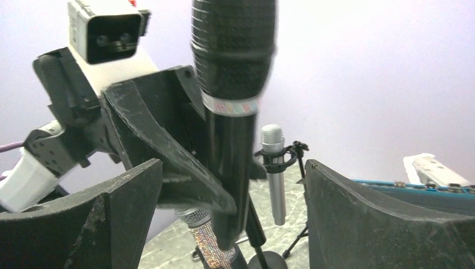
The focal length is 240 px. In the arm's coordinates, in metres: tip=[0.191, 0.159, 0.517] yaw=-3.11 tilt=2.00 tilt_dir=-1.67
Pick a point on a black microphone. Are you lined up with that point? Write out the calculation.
Black microphone: pixel (233, 46)
Where the gripper would land if lowered vertically: (232, 163)
Error right in the image ~ 0.021 m
Error up in the image ~ -0.010 m, ignoring height (the point only appears above the landing spot because of the viewpoint)
Image right, in the arm's axes = (cos(yaw), sin(yaw)) = (cos(-3.11), sin(-3.11)) = (-1.000, -0.032)
Image up, in the arm's axes = (-sin(yaw), cos(yaw)) = (0.032, -1.000)
Move = error right * image right + error up * image up = 0.021 * (-1.000, -0.032) + (-0.010) * (0.032, -1.000) = (-0.021, 0.009) m
New position = tip + move = (0.191, 0.159) + (-0.021, 0.009) = (0.170, 0.168) m
Length of the move = sqrt((-0.021)**2 + 0.009**2) = 0.023 m
Lined up (within 0.02 m)? 0.023 >= 0.02, so no
